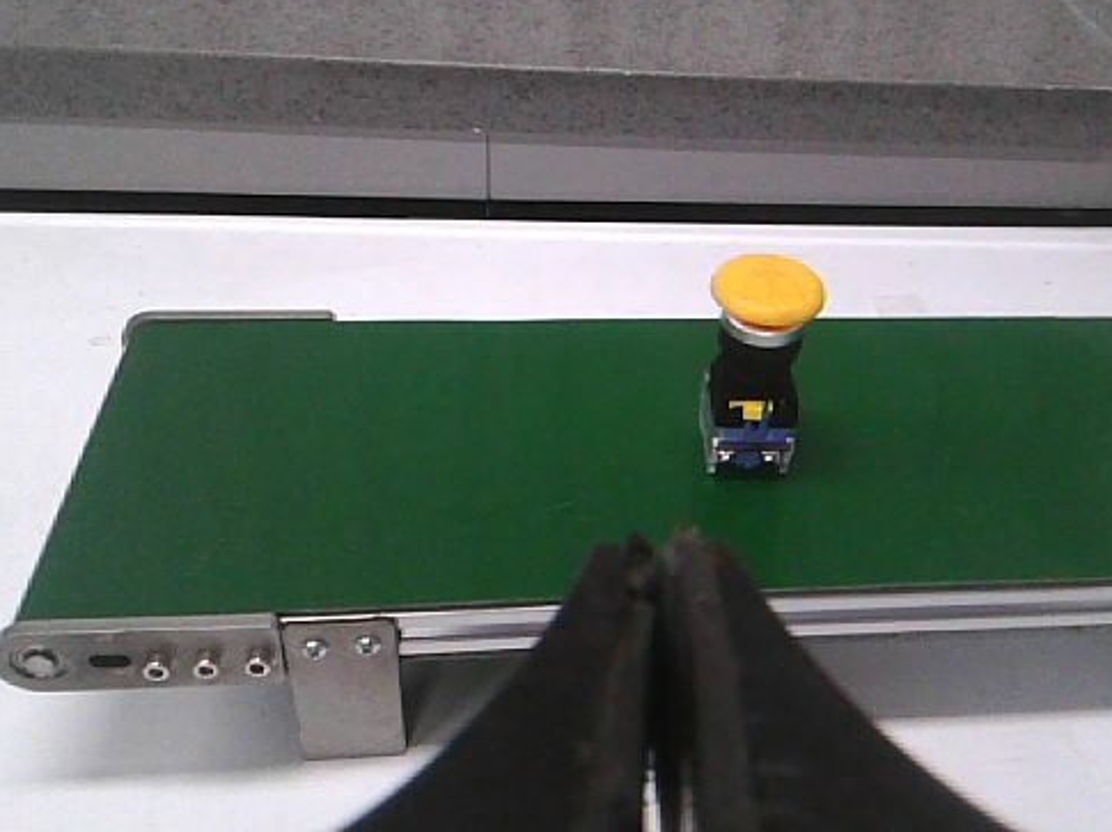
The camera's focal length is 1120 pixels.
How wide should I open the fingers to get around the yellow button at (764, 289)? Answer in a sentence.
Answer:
It's about 3.6cm across.
